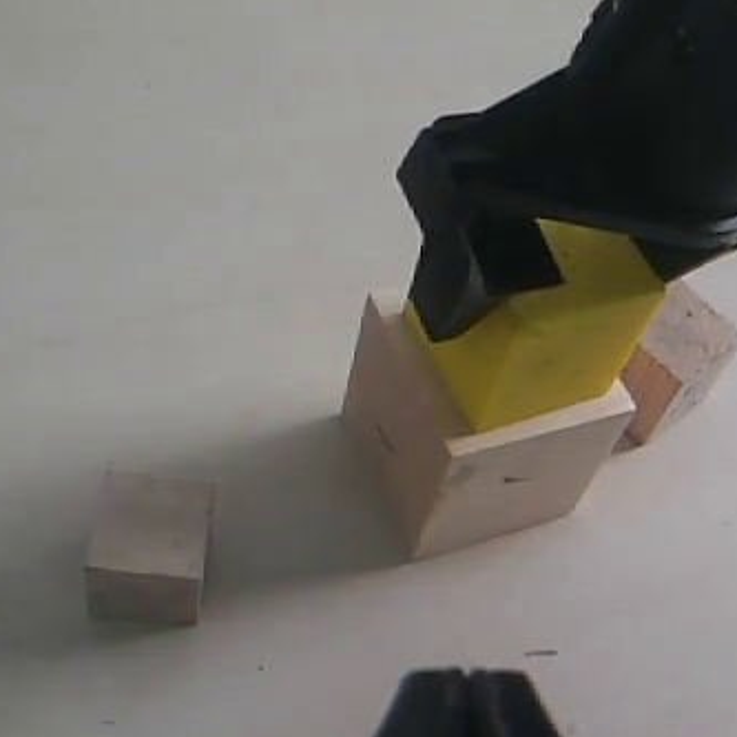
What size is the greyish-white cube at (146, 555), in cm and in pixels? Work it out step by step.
Real size ≈ 5.2 cm
Edges: (138, 619), (157, 479)
Size in pixels = √((157 − 138)² + (619 − 479)²) = 141 px
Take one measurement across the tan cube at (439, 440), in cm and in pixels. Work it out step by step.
Real size ≈ 10.7 cm
Edges: (344, 403), (582, 495)
Size in pixels = √((582 − 344)² + (495 − 403)²) = 255 px
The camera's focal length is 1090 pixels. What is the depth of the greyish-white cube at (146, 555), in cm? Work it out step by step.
Depth = focal length × real size / size in pixels = 1090 × 5.2 / 141 = 40.2 cm
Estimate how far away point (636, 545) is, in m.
0.473
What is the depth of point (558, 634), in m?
0.440
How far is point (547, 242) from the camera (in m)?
0.330
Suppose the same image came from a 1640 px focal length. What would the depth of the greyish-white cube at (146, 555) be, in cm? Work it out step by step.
Depth = focal length × real size / size in pixels = 1640 × 5.2 / 141 = 60.5 cm
